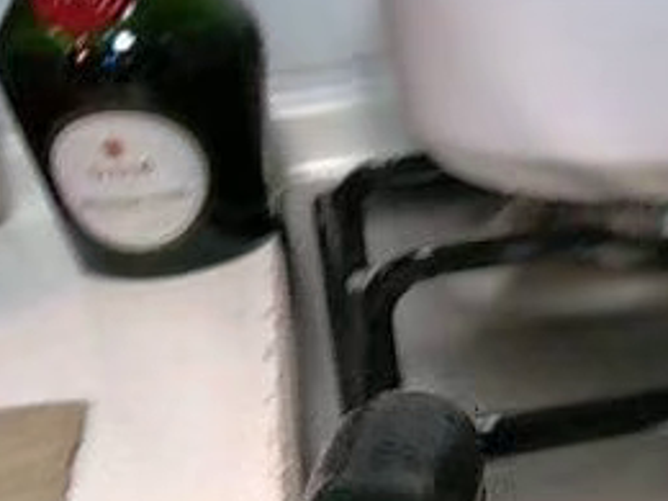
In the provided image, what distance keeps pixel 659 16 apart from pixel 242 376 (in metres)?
0.17

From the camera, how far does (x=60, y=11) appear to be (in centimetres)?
40.8

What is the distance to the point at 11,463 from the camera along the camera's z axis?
0.31 meters

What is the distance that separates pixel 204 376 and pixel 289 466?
7.2 cm

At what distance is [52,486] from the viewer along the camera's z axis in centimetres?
29.5

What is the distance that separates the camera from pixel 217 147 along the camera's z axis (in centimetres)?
42.4

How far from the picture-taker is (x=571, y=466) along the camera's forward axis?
9.43 inches

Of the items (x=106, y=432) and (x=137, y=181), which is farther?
(x=137, y=181)

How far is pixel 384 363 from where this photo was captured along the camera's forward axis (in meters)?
0.29

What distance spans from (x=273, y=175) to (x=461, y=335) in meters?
0.17

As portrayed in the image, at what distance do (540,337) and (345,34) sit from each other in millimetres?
252

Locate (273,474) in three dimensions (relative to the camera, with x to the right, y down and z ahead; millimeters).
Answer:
(-16, 61, 286)

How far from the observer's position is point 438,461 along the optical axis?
0.09 m

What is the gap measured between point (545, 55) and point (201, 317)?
0.17 metres

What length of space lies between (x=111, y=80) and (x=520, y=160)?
17.1cm

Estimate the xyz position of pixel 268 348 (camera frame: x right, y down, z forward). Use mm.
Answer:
(-22, 34, 364)

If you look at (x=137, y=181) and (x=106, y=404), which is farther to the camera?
(x=137, y=181)

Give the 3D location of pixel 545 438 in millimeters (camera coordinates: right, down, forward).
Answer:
(40, 36, 193)

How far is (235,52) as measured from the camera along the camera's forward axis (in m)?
0.42

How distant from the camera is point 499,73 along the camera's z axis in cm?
30.2

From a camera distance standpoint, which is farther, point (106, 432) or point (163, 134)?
point (163, 134)
